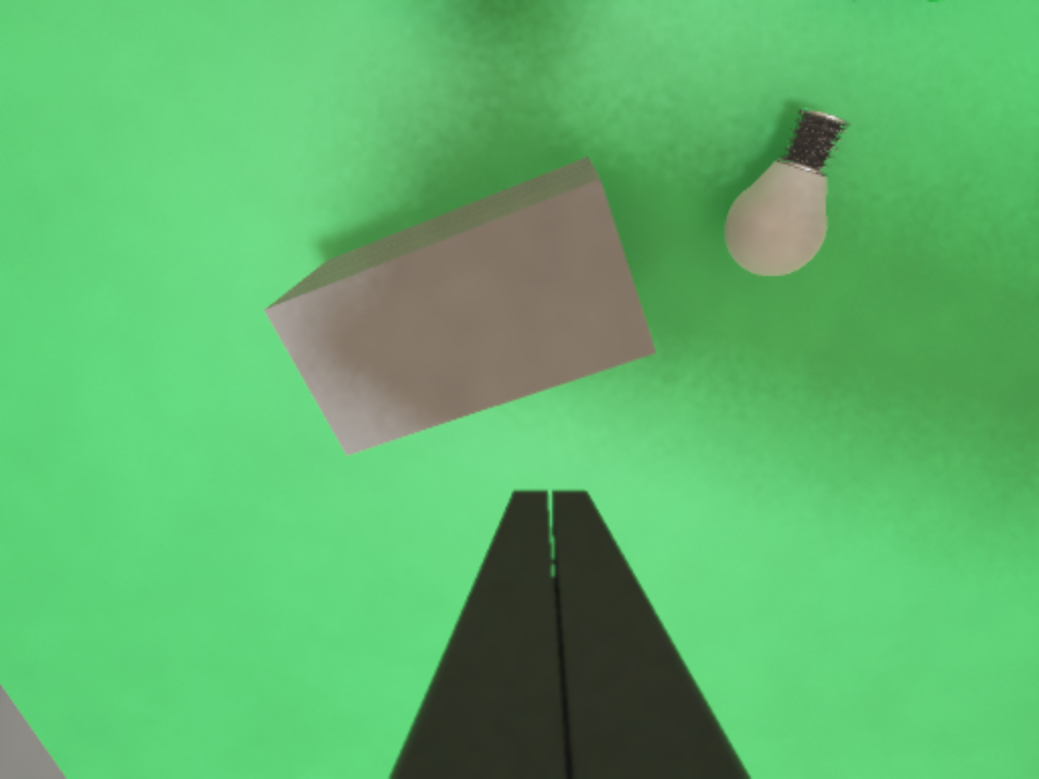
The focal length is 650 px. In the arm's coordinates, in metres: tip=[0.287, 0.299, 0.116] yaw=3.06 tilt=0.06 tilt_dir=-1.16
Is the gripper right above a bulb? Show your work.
Bulb: pixel (786, 201)
Going straight down, the gripper lands at: (549, 388)
Gap right in the image ≈ 0.051 m
Gap up in the image ≈ 0.036 m
Image right, in the arm's axes = (cos(yaw), sin(yaw)) = (cos(3.06), sin(3.06)) = (-0.997, 0.082)
Image up, in the arm's axes = (-sin(yaw), cos(yaw)) = (-0.082, -0.997)
Move = gap right · image right + gap up · image up = 0.051 · (-0.997, 0.082) + 0.036 · (-0.082, -0.997) = (-0.054, -0.032) m
Target = tip + move = (0.287, 0.299) + (-0.054, -0.032) = (0.233, 0.267) m
Distance to move = √((-0.054)² + (-0.032)²) = 0.063 m
Lined up (within 0.02 m)? 0.063 ≥ 0.02, so no
